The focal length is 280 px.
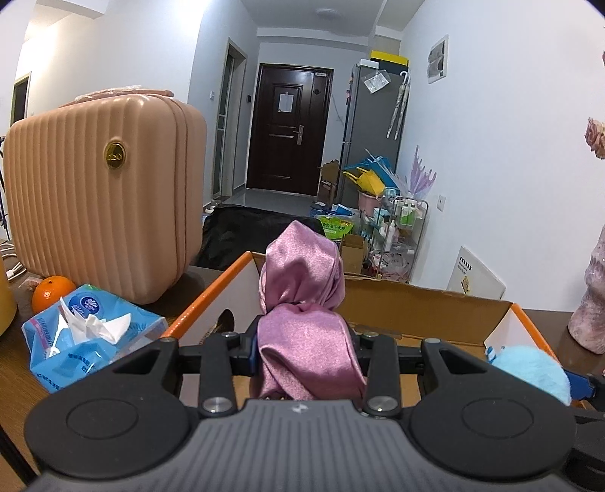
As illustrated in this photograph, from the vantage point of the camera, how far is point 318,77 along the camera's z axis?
373.5 centimetres

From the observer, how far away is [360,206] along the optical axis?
2.589 m

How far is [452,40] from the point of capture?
126.6cm

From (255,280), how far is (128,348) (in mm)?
163

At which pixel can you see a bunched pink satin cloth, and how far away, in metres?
(302,287), 0.136 metres

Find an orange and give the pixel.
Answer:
(51,291)

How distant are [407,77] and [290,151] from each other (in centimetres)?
233.8

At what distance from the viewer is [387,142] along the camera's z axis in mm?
2536

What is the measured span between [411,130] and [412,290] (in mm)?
2356

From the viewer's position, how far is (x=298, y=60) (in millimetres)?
3620

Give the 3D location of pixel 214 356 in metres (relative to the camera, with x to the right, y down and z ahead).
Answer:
(-0.028, 0.034, 0.085)

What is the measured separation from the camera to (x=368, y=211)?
2.419 metres

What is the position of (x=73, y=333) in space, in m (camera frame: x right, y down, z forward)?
(-0.179, 0.063, 0.162)

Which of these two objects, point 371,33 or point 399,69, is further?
point 371,33

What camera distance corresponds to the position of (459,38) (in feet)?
3.795

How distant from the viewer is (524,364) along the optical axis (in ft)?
0.436

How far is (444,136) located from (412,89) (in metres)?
1.038

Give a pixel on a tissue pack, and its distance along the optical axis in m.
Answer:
[87,333], 0.161 m

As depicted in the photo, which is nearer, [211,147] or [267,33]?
[211,147]

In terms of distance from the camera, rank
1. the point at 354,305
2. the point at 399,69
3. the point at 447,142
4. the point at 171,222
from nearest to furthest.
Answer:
1. the point at 171,222
2. the point at 354,305
3. the point at 447,142
4. the point at 399,69
